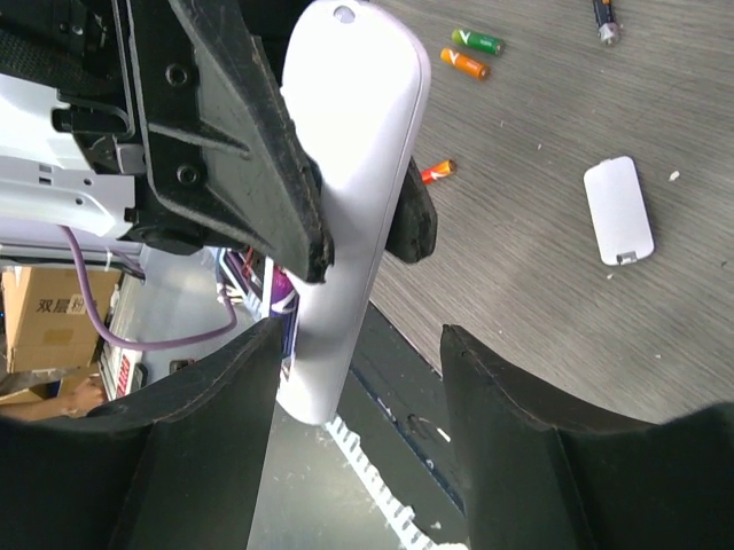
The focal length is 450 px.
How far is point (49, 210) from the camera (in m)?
0.353
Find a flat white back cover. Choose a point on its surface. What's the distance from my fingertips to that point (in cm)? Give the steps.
Where the fingertips would meet: at (360, 328), depth ≈ 14.9 cm
Flat white back cover: at (618, 210), depth ≈ 25.1 cm
Ahead = object depth - fingertip depth = 25.1 - 14.9 = 10.2 cm
Right of the fingertips ≈ 14.3 cm
Down from the fingertips ≈ -5.4 cm
Total distance = √(ahead² + right² + down²) = √(10.2² + 14.3² + (-5.4)²) = 18.4 cm
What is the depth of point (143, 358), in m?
0.734
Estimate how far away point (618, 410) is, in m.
0.250
